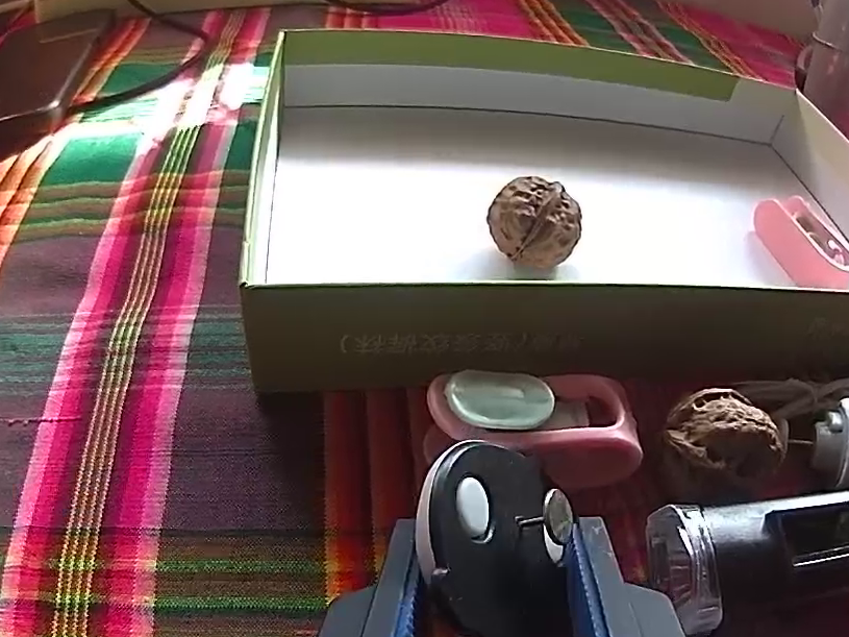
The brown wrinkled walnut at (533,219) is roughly 27 millimetres across.
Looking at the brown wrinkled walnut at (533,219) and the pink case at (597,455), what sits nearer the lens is the pink case.
